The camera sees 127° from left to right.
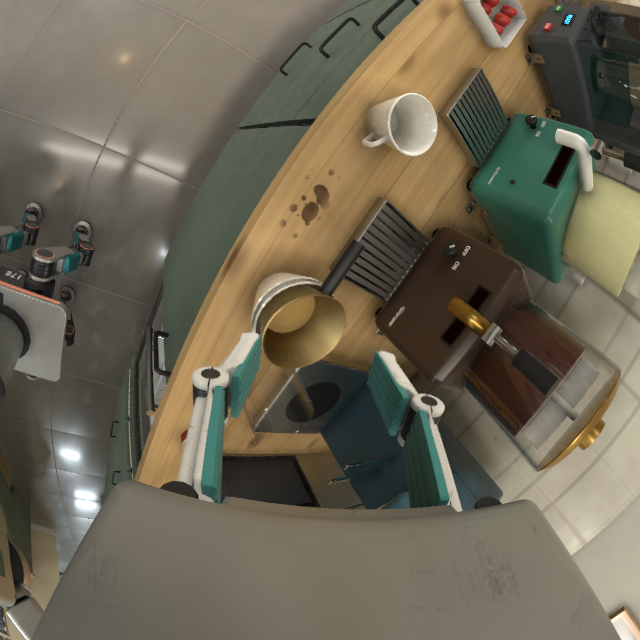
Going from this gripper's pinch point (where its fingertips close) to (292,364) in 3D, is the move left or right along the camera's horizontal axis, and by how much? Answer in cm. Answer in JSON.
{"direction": "left", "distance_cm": 3.6}

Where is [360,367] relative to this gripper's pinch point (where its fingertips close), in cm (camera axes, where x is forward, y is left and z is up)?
(44.7, -8.9, -7.2)

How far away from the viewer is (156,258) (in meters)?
1.137

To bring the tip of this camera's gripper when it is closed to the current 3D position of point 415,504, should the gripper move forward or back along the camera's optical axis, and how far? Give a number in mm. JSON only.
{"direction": "back", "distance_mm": 82}

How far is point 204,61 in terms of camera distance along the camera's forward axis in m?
0.739

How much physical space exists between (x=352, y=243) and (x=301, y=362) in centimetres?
17.5

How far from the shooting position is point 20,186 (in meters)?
0.626

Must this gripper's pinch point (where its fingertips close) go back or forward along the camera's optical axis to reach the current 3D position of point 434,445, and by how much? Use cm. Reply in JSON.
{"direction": "back", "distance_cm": 7.3}

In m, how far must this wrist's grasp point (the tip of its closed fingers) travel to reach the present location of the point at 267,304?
0.205

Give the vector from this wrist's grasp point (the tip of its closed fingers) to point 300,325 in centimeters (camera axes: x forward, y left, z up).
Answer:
(25.9, 2.7, 2.3)

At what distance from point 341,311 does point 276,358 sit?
0.345ft

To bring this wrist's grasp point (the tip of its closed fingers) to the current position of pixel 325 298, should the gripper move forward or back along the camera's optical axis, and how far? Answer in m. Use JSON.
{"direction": "forward", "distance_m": 0.205}

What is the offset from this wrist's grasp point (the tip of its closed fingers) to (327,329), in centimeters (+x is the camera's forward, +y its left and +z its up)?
(23.8, -1.2, 1.7)

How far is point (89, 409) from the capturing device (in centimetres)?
135.8

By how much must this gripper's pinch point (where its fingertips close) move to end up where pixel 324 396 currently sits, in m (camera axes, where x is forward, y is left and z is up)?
(0.432, -0.011, -0.132)

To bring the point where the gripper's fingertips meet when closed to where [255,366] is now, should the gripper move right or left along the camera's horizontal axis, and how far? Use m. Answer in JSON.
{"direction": "left", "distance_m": 0.036}

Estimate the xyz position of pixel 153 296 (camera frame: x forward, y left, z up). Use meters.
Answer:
(1.227, 0.797, 0.113)

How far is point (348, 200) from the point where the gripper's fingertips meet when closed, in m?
0.305

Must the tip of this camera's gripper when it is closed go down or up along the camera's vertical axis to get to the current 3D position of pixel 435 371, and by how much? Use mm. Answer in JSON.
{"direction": "down", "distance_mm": 48}

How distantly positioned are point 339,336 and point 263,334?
0.112 metres
